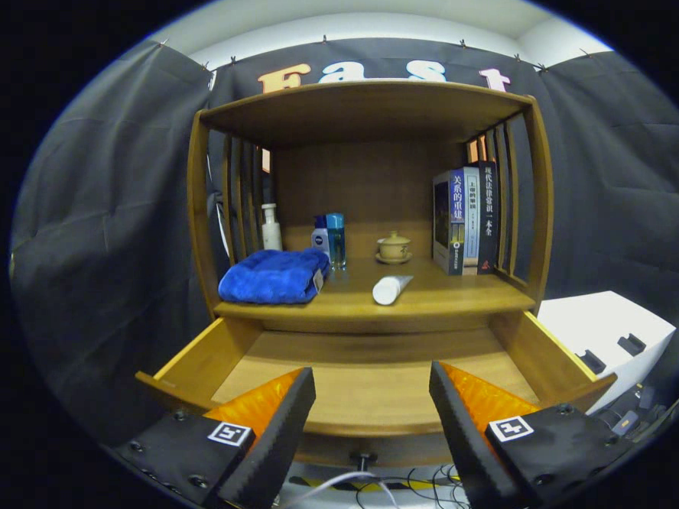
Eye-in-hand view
From where this photo was taken, how far away is the drawer at <365, 371>?
A. 263mm B. 369mm
=> B
From where this photo was taken, how far away is the bench at <442, 295>?
A. 386mm B. 178mm C. 1803mm D. 834mm
=> A
From where this photo was taken, how far away is the white tube at <391, 289>?
A. 365mm B. 186mm
=> A
From where this photo was taken, how far away is the white pump bottle at <271, 227>?
A. 598mm B. 880mm
=> A
From where this photo was taken, how far away is the small lidded cup at <394, 247>?
A. 588mm B. 304mm
=> A
From where this photo was taken, how far away is the folded blue towel at <274, 277>?
A. 1432mm B. 618mm C. 406mm D. 941mm
=> C
